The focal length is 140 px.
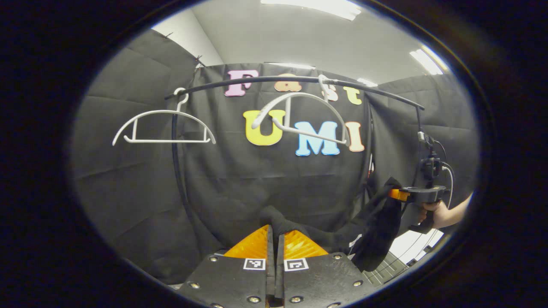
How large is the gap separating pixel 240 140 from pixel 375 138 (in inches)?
47.97

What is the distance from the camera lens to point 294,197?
107.8 cm

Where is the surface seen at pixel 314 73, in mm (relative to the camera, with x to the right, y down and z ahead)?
(389, -880, 1026)

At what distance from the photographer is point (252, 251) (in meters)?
0.07

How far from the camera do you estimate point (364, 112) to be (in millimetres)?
1031

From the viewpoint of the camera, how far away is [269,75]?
1054mm

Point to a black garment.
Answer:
(372, 231)

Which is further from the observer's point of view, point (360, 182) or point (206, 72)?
point (360, 182)

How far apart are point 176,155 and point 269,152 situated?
74.6 cm

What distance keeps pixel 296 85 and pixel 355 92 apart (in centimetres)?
58.7

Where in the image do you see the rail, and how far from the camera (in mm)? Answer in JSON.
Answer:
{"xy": [295, 78], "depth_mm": 301}

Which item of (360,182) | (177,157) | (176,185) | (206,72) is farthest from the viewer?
(360,182)

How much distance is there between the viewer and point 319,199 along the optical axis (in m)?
1.10

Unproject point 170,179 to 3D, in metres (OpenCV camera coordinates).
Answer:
(-0.706, 0.189, 0.731)

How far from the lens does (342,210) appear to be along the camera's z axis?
1.14m

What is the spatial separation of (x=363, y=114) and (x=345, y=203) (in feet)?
3.29

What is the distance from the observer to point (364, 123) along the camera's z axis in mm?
1067

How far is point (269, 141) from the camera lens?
3.485ft

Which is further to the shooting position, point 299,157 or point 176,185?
point 299,157
